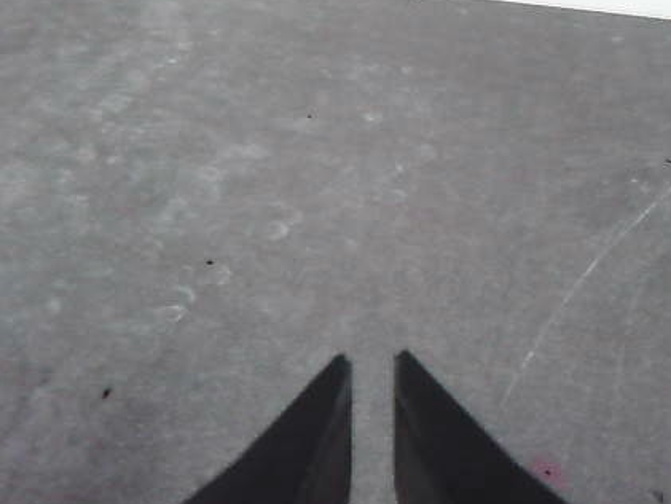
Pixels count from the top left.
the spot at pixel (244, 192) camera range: 38.2 centimetres
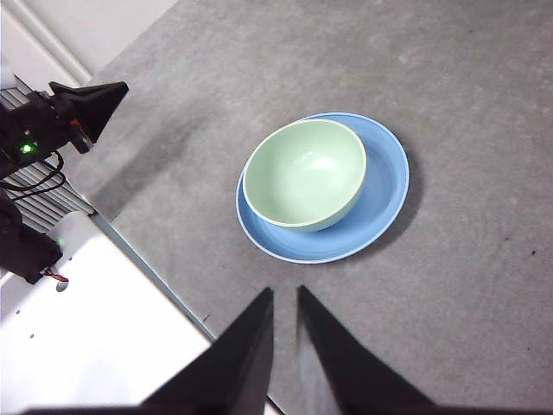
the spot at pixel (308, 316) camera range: 10.0 centimetres
